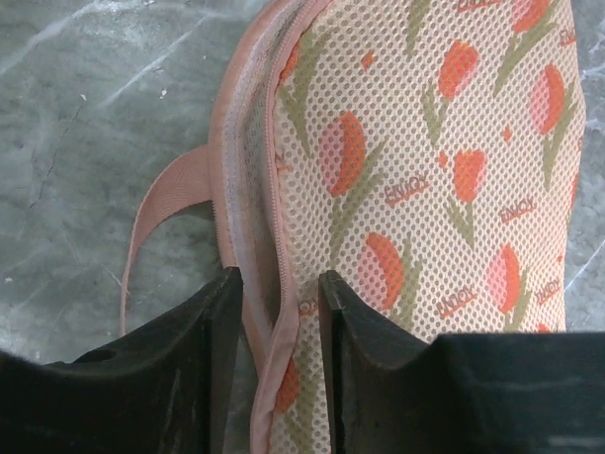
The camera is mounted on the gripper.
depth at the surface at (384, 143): 0.16m.
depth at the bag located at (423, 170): 0.17m.
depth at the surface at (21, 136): 0.15m.
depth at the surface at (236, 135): 0.15m.
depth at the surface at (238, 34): 0.18m.
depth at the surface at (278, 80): 0.14m.
